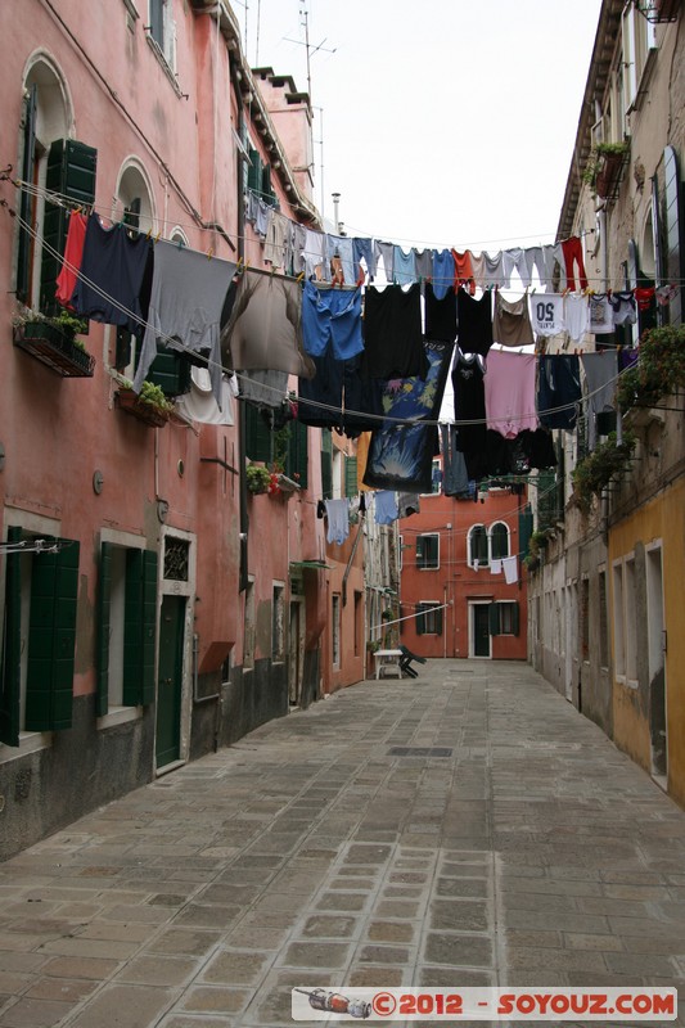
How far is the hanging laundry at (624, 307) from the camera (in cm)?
879.7
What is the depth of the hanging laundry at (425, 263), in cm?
984.4
